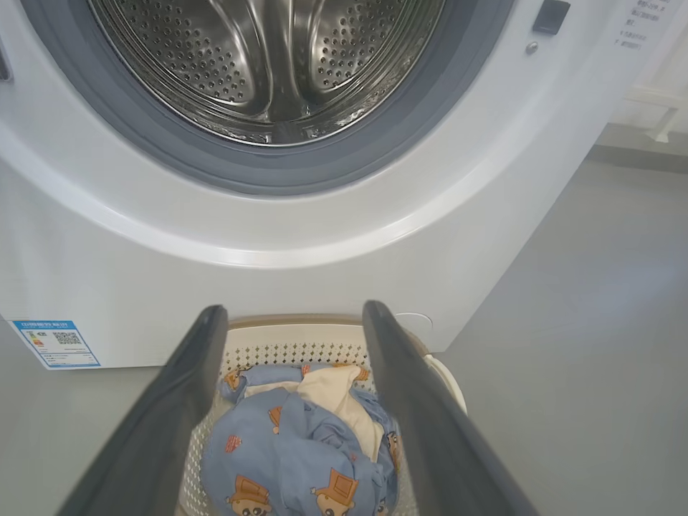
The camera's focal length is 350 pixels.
- For this image, determine the depth of the spot at pixel (259,456).
- 34.9 cm
- For this image, determine the depth of the spot at pixel (107,63).
- 22.5 cm
- For this image, determine the depth of the spot at pixel (337,378).
- 44.9 cm
- For this image, determine the depth of the spot at pixel (558,24).
- 26.9 cm
